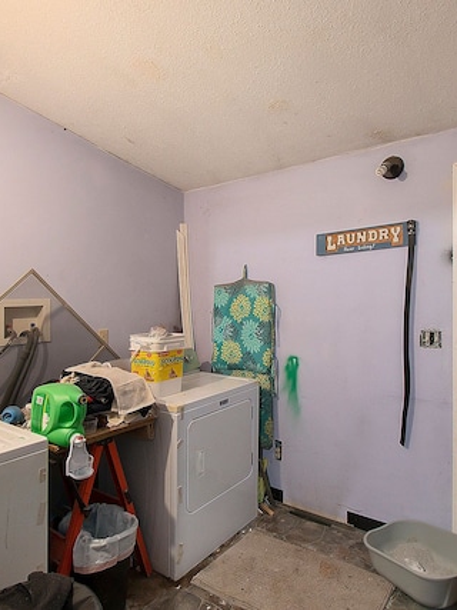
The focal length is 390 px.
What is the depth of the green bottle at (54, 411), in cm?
165.1
